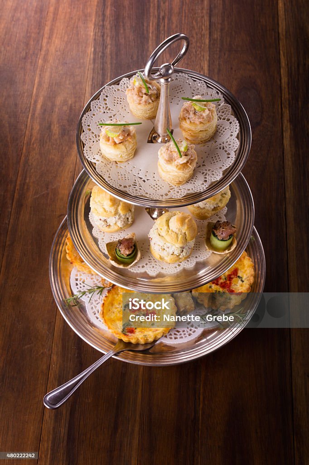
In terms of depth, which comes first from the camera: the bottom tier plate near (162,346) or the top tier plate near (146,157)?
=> the top tier plate
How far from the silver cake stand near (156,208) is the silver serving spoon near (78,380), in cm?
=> 22.1 cm
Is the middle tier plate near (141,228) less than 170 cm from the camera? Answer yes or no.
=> yes
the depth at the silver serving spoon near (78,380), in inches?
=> 29.6 in
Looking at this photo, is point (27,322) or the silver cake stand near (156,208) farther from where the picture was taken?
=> point (27,322)
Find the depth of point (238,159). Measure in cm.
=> 66.2 cm
